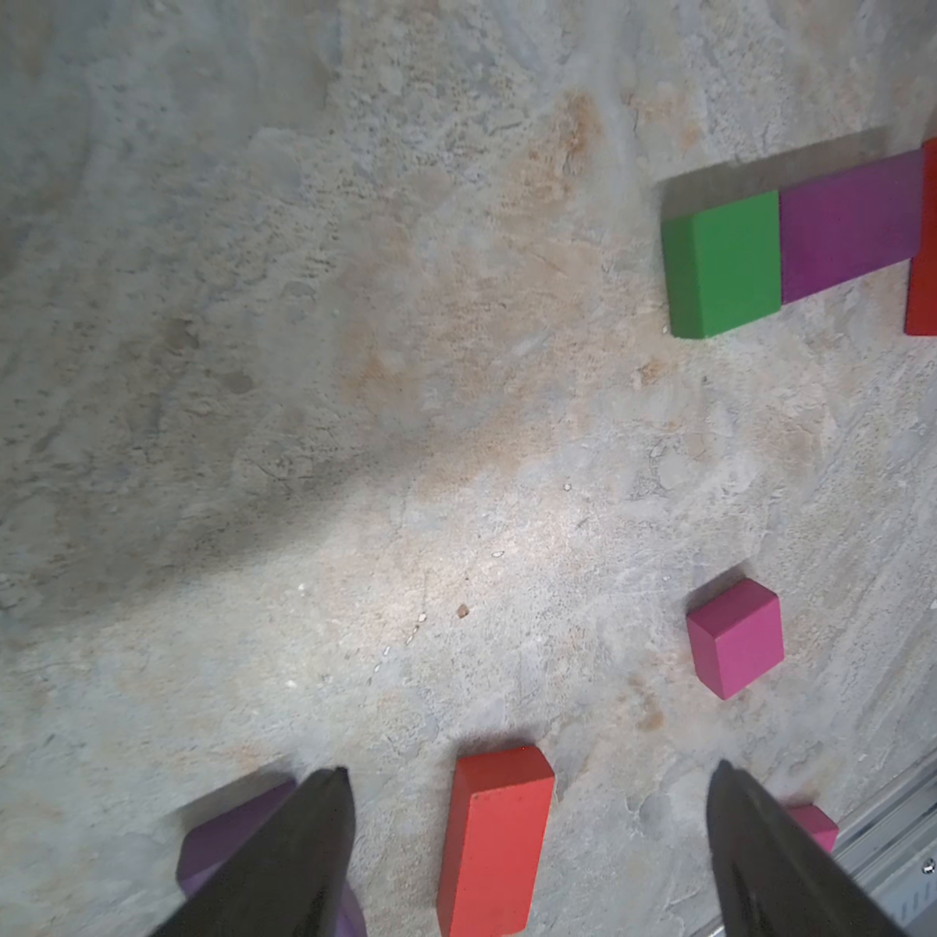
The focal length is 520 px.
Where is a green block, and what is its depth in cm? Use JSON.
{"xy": [722, 245], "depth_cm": 13.6}
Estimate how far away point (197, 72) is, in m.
0.097
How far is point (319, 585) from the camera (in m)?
0.133
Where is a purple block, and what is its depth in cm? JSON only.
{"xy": [853, 216], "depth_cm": 15.1}
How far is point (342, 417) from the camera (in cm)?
12.4
